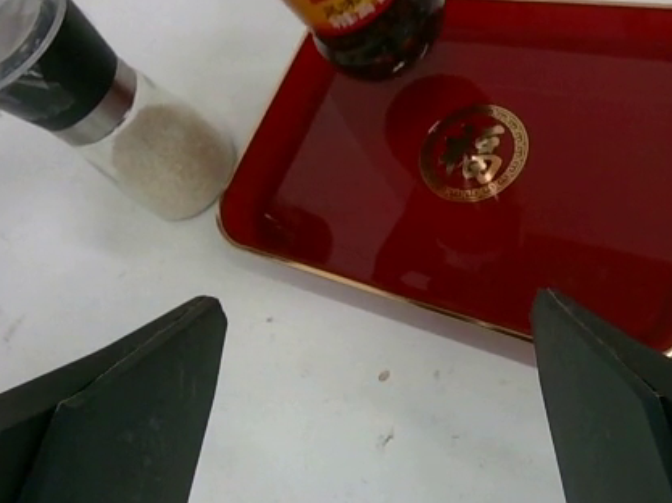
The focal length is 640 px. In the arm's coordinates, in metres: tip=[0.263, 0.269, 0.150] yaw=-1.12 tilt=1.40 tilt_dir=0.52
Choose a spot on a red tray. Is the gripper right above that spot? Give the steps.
Red tray: pixel (561, 150)
Where the gripper would land: (508, 421)
Offset right in the image ≈ 0.037 m
Offset up in the image ≈ 0.119 m
Image right, in the arm's axes = (cos(yaw), sin(yaw)) = (cos(-1.12), sin(-1.12)) = (0.436, -0.900)
Image up, in the arm's axes = (-sin(yaw), cos(yaw)) = (0.900, 0.436)
Move = offset right · image right + offset up · image up = 0.037 · (0.436, -0.900) + 0.119 · (0.900, 0.436) = (0.123, 0.019) m
Goal = tip + move = (0.263, 0.269) + (0.123, 0.019) = (0.386, 0.288) m
Length of the move = √(0.123² + 0.019²) = 0.124 m
Lined up (within 0.02 m)? 0.124 ≥ 0.02, so no
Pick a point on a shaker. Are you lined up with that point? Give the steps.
Shaker: pixel (34, 58)
Where the gripper would land: (508, 421)
Offset right in the image ≈ -0.152 m
Offset up in the image ≈ 0.130 m
Image right, in the arm's axes = (cos(yaw), sin(yaw)) = (cos(-1.12), sin(-1.12)) = (0.436, -0.900)
Image up, in the arm's axes = (-sin(yaw), cos(yaw)) = (0.900, 0.436)
Move = offset right · image right + offset up · image up = -0.152 · (0.436, -0.900) + 0.130 · (0.900, 0.436) = (0.051, 0.193) m
Goal = tip + move = (0.263, 0.269) + (0.051, 0.193) = (0.314, 0.462) m
Length of the move = √(0.051² + 0.193²) = 0.200 m
Lined up (within 0.02 m)? 0.200 ≥ 0.02, so no
